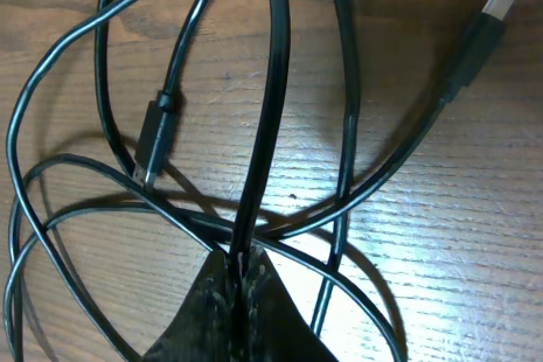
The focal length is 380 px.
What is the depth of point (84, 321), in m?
0.213
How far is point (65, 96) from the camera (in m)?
0.184
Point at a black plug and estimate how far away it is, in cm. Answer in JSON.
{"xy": [160, 118], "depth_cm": 15.7}
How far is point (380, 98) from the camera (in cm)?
13.0
